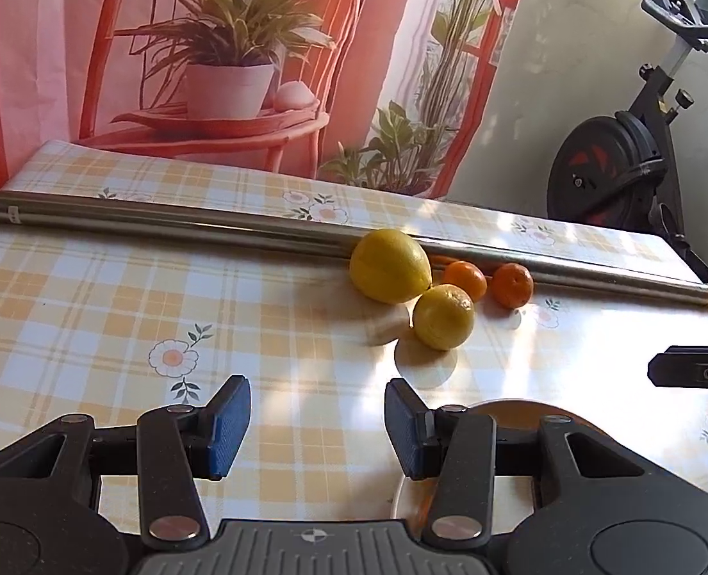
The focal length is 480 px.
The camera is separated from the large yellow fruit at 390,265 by 347mm.
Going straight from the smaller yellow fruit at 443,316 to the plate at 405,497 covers 142mm.
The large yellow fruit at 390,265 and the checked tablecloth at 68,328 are 228mm apart.
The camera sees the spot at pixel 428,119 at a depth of 972mm.
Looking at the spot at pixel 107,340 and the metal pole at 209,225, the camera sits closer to the spot at pixel 107,340.
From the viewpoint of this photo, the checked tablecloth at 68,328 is 272mm away.
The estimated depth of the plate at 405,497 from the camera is 223mm.
